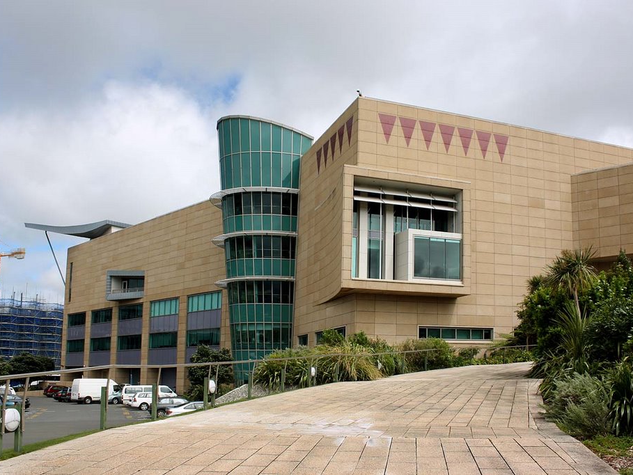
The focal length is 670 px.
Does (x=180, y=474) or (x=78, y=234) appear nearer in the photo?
(x=180, y=474)

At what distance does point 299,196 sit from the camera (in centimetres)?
4581

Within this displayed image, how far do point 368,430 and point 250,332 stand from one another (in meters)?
35.7

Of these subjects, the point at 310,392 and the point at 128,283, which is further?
the point at 128,283

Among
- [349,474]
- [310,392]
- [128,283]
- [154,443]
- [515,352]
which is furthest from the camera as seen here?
[128,283]

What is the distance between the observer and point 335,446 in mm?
9766

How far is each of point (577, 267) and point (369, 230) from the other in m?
11.7

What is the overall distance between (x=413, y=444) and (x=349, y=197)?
2490cm

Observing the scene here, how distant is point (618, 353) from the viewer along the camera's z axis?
13704mm

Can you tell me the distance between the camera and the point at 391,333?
35.3 meters

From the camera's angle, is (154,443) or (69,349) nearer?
(154,443)

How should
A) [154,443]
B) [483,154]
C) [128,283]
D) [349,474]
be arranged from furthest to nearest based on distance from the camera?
[128,283] > [483,154] > [154,443] > [349,474]

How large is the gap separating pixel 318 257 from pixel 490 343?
11232 millimetres

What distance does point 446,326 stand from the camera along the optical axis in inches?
1433

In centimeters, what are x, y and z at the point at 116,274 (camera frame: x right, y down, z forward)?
(-1990, 371, 6701)

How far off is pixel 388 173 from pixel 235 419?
23.4 m

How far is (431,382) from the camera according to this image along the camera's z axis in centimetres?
2104

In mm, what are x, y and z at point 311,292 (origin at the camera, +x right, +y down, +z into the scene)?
(-305, 3454, 42031)

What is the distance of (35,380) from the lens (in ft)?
33.0

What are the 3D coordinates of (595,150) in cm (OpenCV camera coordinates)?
(1719, -535, 4161)

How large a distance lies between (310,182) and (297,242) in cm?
467

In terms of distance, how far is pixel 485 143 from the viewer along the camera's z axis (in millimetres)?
38619

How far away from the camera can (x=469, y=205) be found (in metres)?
36.5
